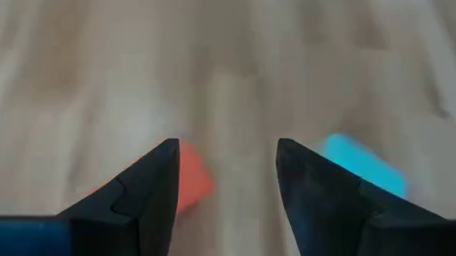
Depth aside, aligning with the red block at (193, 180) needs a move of 1.6 centimeters left and 5.6 centimeters down.
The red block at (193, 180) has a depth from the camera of 19.2 centimeters.
